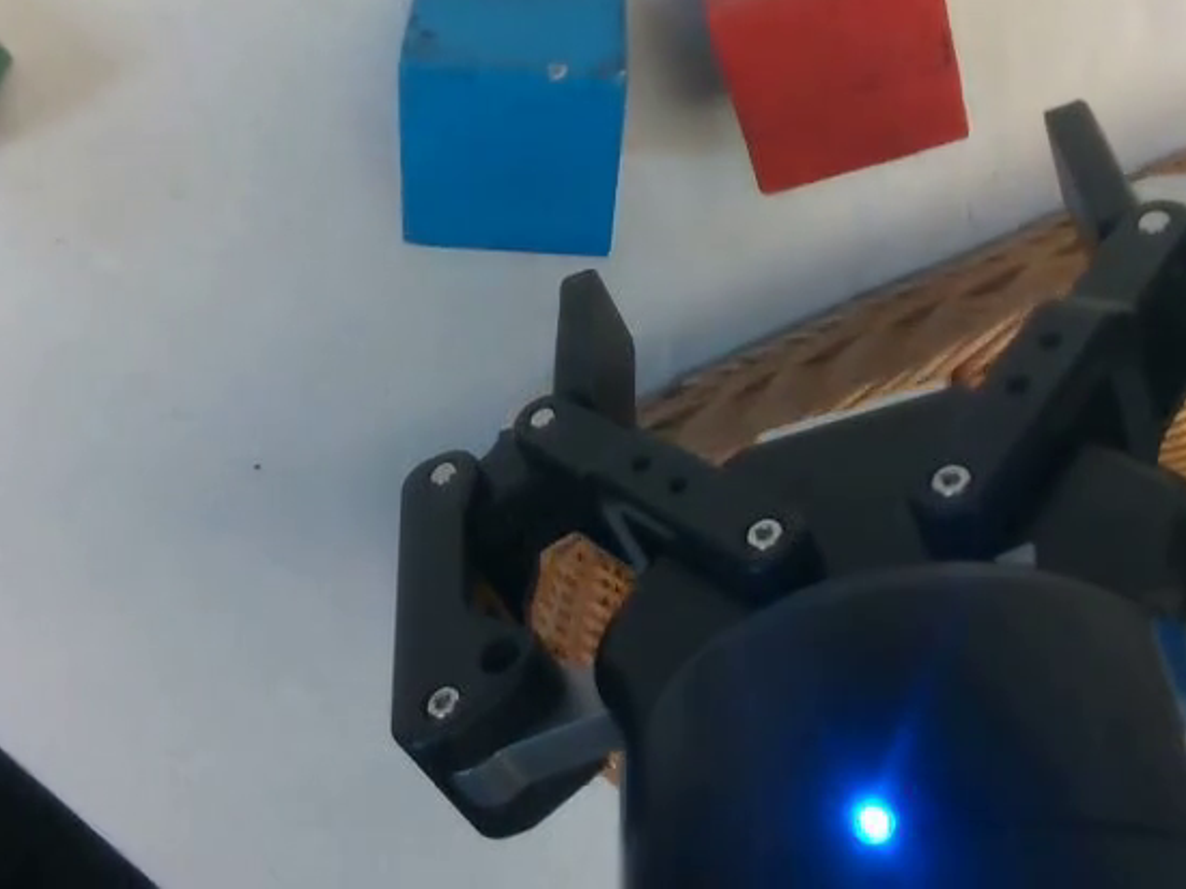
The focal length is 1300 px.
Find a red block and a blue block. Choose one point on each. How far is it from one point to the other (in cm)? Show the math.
Red block: pixel (831, 22), depth ≈ 27.4 cm
Blue block: pixel (513, 110), depth ≈ 28.8 cm
Difference in the image plane ≈ 7.0 cm
Depth difference = 28.8 - 27.4 = 1.4 cm
Total distance = √(difference in the image plane² + depth difference²) = √(7.0² + 1.4²) = 7.1 cm
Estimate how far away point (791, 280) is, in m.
0.384
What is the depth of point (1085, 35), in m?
0.333
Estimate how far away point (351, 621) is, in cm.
49.0
